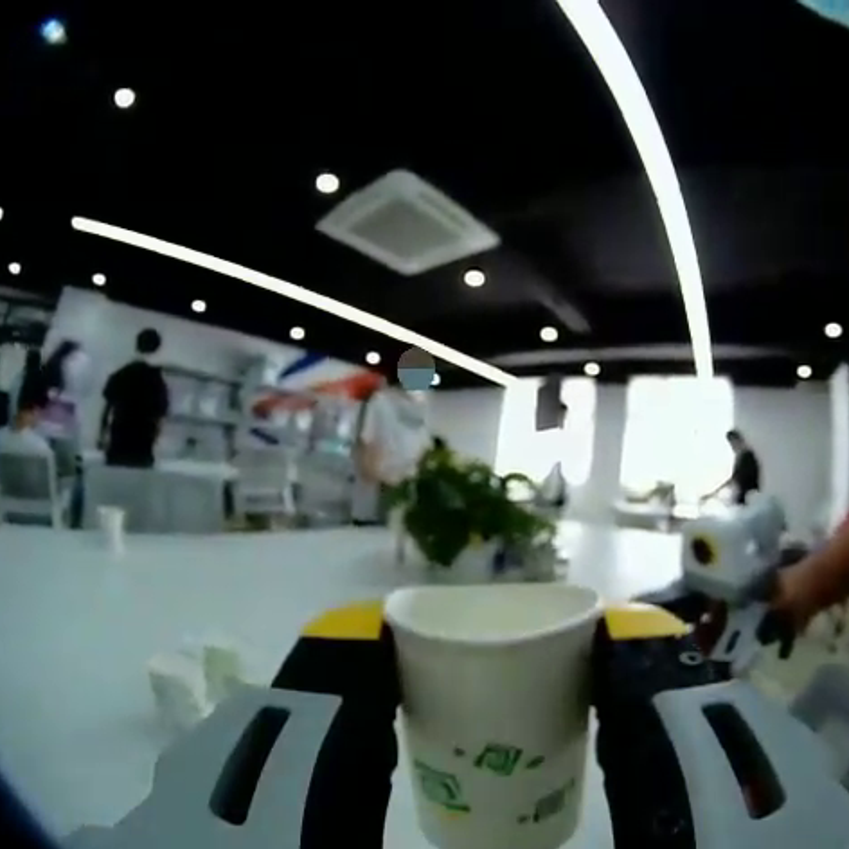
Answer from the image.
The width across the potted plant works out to 25.3 cm.
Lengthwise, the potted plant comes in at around 38.6 cm.
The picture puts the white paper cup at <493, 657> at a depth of 7.7 cm.
